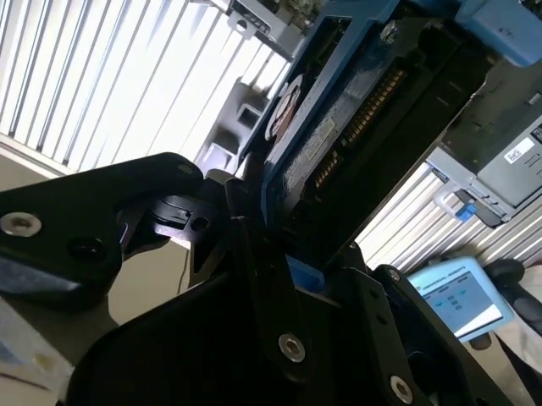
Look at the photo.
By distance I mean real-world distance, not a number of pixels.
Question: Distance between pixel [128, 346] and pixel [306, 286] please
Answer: 65 mm

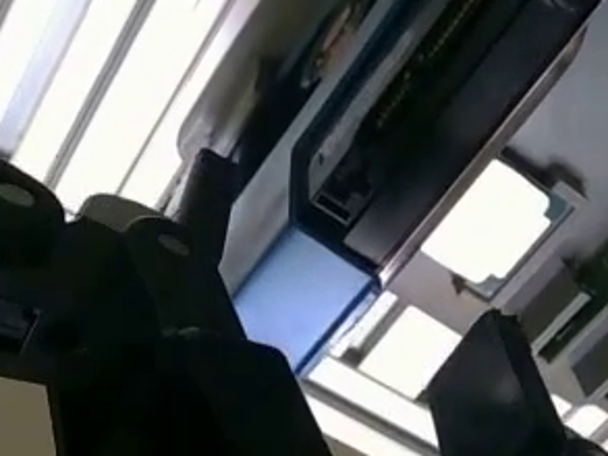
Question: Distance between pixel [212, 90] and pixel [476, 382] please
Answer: 181 mm

